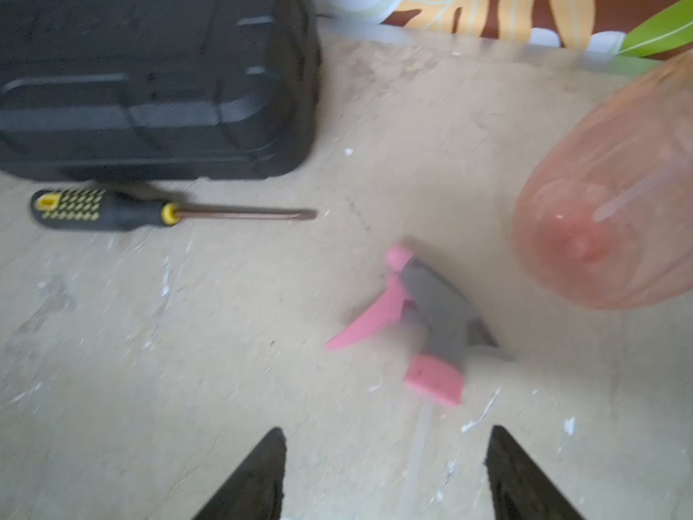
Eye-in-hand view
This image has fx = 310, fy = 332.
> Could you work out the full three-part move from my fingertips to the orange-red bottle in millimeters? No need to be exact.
Right by 93 millimeters, up by 69 millimeters, forward by 38 millimeters.
